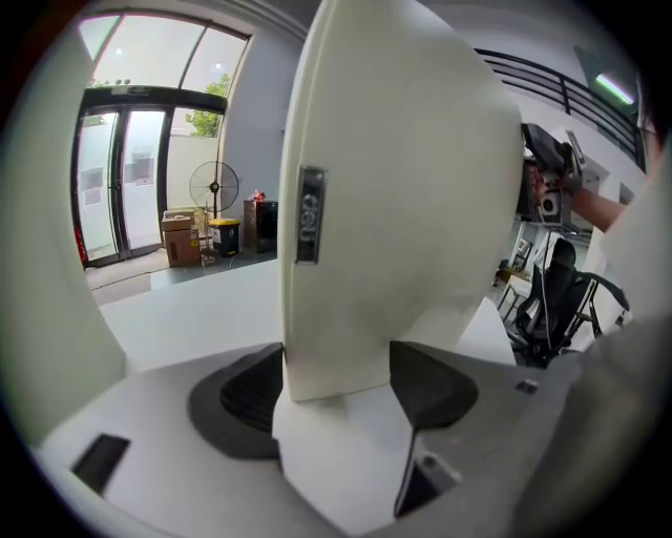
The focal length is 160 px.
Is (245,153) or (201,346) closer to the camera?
(201,346)

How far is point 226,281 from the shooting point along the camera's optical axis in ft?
0.955

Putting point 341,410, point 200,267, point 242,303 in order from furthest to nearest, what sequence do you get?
point 200,267
point 242,303
point 341,410

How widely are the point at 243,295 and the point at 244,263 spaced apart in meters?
2.109

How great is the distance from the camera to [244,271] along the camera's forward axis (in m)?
0.340

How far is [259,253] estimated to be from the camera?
7.965 feet

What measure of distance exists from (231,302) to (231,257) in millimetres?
2333

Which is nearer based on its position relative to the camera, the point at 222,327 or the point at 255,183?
the point at 222,327

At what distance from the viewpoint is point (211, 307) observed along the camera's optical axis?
216mm

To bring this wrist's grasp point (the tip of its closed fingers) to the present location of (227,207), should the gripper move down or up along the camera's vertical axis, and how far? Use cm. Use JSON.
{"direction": "up", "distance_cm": 102.1}

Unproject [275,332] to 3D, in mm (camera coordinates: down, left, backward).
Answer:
(92, 84, -200)

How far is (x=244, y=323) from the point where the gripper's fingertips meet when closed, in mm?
174

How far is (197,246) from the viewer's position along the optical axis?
1750 mm

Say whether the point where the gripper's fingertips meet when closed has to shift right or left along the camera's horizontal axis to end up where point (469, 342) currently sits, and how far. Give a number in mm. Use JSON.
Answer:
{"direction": "right", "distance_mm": 230}

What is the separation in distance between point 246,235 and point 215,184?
0.972 m

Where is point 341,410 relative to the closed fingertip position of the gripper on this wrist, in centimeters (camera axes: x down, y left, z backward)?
(8.5, 0.3, -0.9)

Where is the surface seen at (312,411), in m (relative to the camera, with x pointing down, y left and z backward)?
(0.136, 0.022, -0.115)

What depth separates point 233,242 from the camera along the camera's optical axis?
6.982ft

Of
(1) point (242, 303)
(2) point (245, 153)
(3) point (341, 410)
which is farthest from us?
(2) point (245, 153)

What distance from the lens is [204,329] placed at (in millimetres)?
173

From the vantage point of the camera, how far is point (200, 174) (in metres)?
1.870

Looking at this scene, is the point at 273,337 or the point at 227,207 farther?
the point at 227,207

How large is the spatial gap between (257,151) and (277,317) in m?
3.315

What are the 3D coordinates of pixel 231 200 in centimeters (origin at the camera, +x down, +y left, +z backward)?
(-111.7, 178.2, -228.6)

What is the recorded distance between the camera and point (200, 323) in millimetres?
180

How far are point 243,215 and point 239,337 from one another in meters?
3.036

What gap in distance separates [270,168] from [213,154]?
1.080 m
